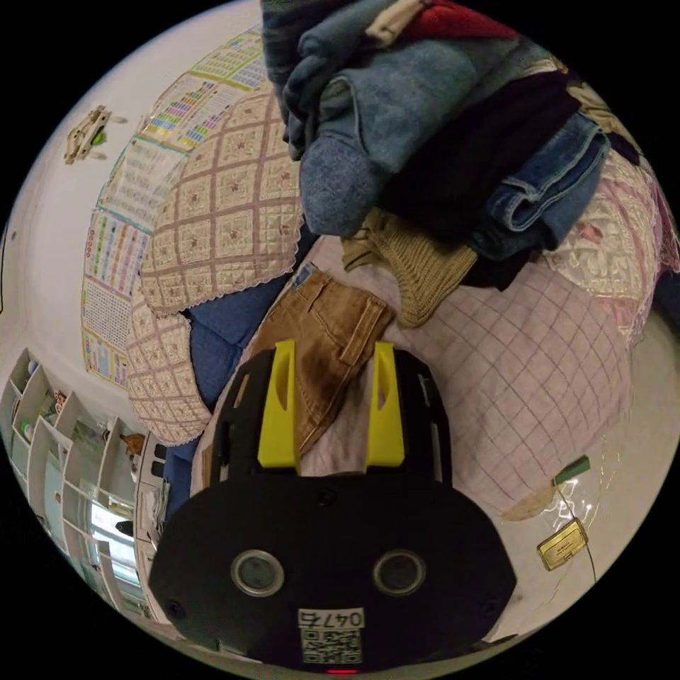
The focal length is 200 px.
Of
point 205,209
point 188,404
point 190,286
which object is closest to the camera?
point 205,209

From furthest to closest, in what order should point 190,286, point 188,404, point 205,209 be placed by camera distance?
point 188,404 → point 190,286 → point 205,209

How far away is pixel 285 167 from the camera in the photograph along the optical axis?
17.87 inches

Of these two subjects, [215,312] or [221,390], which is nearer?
[215,312]

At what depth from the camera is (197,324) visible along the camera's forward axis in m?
0.768

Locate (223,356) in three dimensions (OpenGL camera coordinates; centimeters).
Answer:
(-50.3, -4.8, -80.1)

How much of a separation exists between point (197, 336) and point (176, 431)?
67.2cm

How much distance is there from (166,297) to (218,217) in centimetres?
43.2

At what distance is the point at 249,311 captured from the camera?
0.695 m

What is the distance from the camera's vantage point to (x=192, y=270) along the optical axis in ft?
1.969

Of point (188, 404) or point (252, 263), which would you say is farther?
point (188, 404)

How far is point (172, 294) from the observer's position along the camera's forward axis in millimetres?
655

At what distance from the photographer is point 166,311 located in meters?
0.700

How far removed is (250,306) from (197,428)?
2.655 ft

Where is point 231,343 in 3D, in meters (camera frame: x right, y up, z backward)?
(-0.469, 0.008, -0.818)

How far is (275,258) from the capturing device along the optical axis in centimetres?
59.8

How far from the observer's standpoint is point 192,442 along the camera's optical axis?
3.285 feet

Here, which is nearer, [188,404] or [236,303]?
[236,303]

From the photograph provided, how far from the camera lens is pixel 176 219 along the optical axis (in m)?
0.495

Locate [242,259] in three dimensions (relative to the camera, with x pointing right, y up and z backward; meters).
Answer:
(-0.312, 0.283, -0.581)

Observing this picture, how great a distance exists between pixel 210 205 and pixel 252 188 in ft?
0.532

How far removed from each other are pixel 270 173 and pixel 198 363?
0.796m

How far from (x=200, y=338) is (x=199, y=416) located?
434mm
